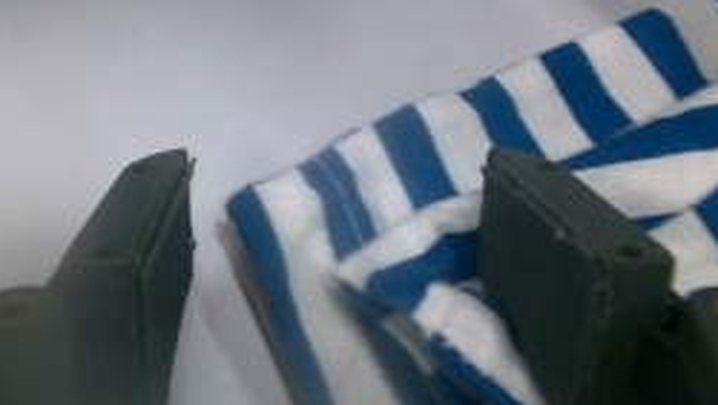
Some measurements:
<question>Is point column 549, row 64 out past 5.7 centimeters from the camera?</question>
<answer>yes</answer>
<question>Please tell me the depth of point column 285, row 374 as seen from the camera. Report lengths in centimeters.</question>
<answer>roughly 10.8 centimeters</answer>
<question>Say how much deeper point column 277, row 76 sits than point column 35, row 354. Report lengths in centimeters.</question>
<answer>roughly 7.5 centimeters</answer>
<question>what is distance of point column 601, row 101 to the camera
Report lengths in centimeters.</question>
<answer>roughly 12.8 centimeters</answer>
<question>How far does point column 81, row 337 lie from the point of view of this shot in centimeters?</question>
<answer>roughly 6.8 centimeters</answer>
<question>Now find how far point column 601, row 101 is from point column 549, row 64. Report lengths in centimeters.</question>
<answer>roughly 1.2 centimeters</answer>
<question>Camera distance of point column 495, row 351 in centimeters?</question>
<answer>roughly 8.7 centimeters</answer>
